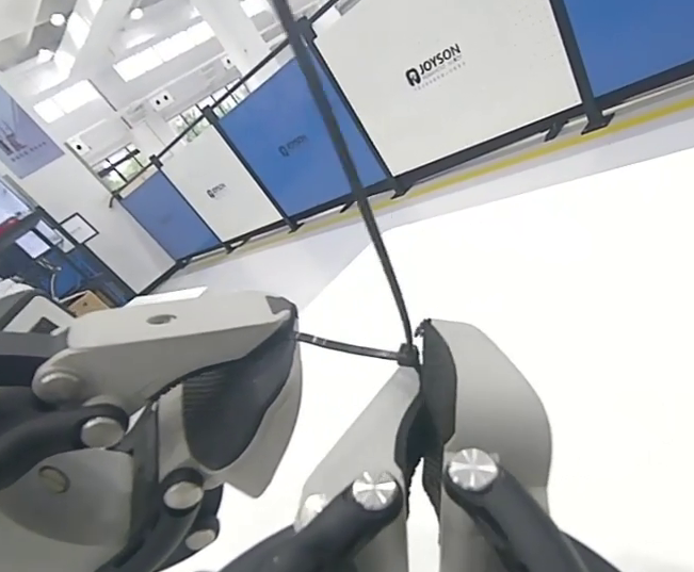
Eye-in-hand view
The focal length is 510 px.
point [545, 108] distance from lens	2.41 metres
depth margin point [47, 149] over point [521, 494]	4.29 metres
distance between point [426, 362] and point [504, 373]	0.02 metres
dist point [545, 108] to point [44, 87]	5.32 metres
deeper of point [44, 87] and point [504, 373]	Point [44, 87]
